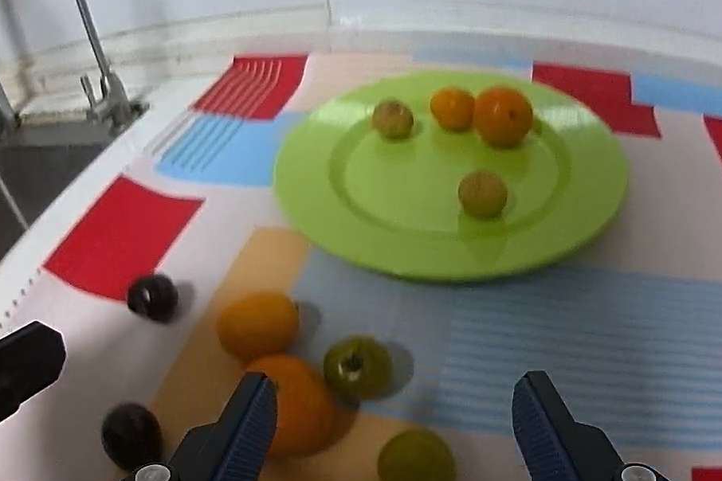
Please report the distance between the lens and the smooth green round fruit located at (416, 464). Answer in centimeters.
about 15.5 cm
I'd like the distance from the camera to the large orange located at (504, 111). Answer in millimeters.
about 293 mm
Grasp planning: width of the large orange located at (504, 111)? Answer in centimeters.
about 3.8 cm
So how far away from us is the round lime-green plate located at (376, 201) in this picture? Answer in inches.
about 11.3 in
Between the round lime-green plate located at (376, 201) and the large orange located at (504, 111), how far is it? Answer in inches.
about 3.9 in
